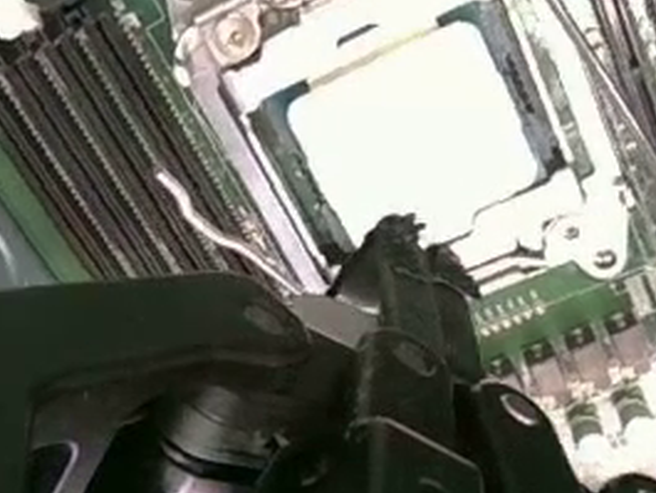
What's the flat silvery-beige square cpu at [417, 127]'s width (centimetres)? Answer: Looks like 4.3 cm.
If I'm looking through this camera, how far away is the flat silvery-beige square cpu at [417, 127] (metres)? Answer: Somewhere near 0.203 m.
